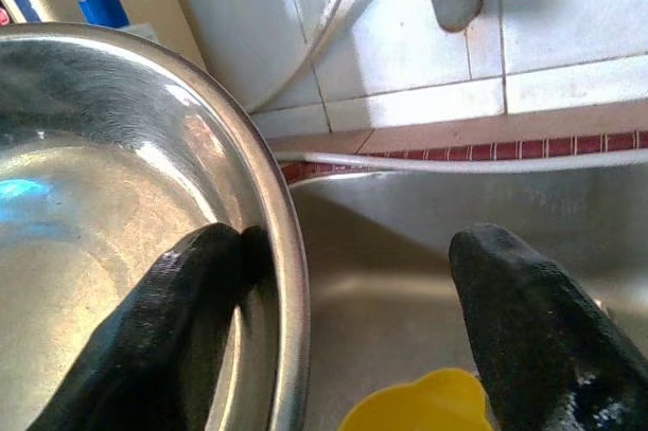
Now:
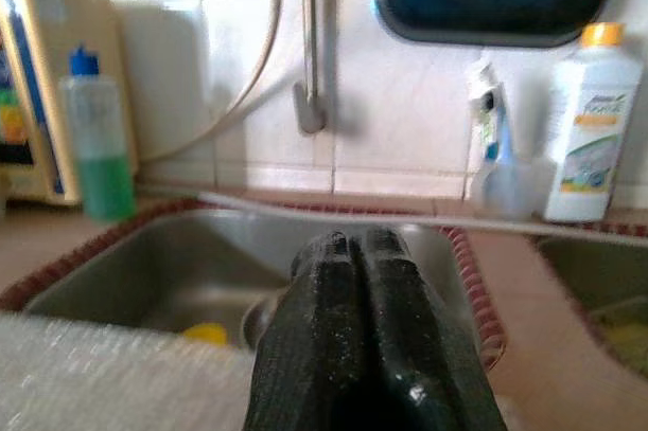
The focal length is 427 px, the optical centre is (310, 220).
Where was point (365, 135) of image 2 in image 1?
[559, 3]
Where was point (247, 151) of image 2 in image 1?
[364, 78]
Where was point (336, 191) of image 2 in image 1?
[513, 113]
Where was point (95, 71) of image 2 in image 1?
[121, 15]
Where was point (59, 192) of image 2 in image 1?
hidden
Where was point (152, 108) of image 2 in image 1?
[229, 46]
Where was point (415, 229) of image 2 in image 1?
out of view
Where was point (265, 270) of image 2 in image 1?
[414, 249]
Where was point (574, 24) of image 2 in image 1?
out of view
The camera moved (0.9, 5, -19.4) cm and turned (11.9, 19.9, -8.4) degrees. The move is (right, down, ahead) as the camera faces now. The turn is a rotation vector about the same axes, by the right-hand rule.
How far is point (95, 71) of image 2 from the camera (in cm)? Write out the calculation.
Same point in image 1: (121, 15)
Lens distortion: small
Without the rotation = (121, 15) rotated by (-11.9, -19.9, 8.4) degrees = (-33, 43)
Shift in x = -33 − 95 = -128 px
Pixels from centre = -33 − 310 = -343 px
Depth = (focal length × move right − pixels from centre × move ahead) / shift = (427 × 0.9 − (-343) × (-19.4)) / (-128) = (384.3 − 6654.2) / (-128) = -6269.9 / (-128) = 49.0 cm
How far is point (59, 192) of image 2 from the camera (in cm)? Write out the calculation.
Same point in image 1: hidden, so can't triangulate
Estimated depth ≈ 53.7 cm
